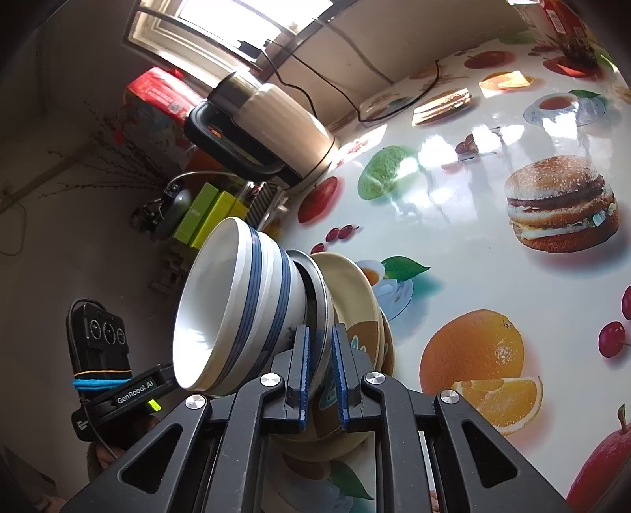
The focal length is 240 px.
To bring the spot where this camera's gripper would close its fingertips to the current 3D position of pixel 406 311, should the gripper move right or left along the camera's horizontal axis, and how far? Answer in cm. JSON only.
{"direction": "right", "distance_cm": 6.3}

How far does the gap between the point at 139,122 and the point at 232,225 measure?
674 millimetres

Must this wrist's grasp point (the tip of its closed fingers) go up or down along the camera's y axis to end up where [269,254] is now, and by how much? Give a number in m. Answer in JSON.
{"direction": "up", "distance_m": 0.044}

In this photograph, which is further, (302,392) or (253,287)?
(253,287)

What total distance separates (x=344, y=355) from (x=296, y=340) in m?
0.025

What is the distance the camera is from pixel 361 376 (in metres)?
0.083

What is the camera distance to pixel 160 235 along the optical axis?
0.513 m

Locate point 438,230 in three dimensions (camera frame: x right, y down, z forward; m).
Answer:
(0.095, -0.029, 0.168)

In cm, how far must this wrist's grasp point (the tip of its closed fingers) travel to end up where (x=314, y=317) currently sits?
1.0

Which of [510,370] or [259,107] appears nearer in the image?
[510,370]

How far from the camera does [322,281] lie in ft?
0.465

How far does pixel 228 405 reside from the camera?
0.070 m

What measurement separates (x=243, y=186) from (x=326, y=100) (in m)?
0.302

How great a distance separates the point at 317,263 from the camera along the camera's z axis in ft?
0.618

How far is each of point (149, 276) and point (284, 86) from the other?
0.927 meters

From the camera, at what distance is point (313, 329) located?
0.431 feet

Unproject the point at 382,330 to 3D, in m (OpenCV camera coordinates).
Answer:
(0.038, 0.035, 0.130)

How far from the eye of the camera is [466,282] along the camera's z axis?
133 mm

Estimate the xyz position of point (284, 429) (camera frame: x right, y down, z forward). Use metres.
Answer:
(-0.010, 0.053, 0.066)

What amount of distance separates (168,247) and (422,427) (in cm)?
98.1

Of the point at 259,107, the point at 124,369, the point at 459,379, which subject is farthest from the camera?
the point at 259,107

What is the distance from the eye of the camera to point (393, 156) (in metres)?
0.257

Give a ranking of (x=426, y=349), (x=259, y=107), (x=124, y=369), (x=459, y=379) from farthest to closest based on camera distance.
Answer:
(x=259, y=107) > (x=124, y=369) > (x=426, y=349) > (x=459, y=379)

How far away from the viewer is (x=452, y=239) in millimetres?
155

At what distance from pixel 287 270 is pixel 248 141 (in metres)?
0.298

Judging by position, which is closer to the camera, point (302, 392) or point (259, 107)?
point (302, 392)

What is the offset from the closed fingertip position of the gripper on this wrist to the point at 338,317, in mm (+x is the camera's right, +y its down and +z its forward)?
(15, -4, 29)
